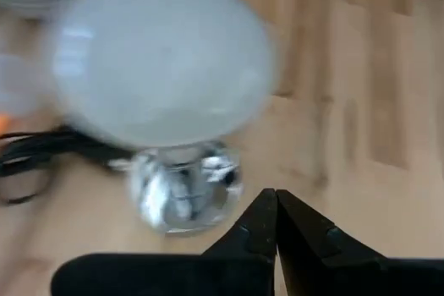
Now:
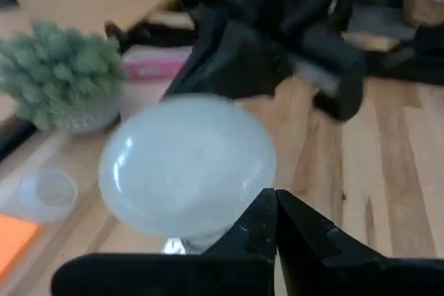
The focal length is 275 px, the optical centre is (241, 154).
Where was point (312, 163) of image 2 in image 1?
[300, 66]
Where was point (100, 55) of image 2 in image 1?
out of view
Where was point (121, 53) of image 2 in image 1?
out of view
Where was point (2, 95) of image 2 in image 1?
out of view
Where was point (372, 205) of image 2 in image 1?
[355, 108]
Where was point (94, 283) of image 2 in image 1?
on the gripper
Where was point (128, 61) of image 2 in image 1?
out of view
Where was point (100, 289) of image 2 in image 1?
on the gripper
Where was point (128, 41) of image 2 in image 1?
out of view
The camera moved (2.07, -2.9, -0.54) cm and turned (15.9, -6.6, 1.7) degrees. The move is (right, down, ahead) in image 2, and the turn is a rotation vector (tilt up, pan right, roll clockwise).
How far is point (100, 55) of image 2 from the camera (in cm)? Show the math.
In image 1: out of view, so can't triangulate
Depth ≈ 33.2 cm
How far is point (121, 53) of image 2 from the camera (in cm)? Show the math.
In image 1: out of view, so can't triangulate
Depth ≈ 55.0 cm
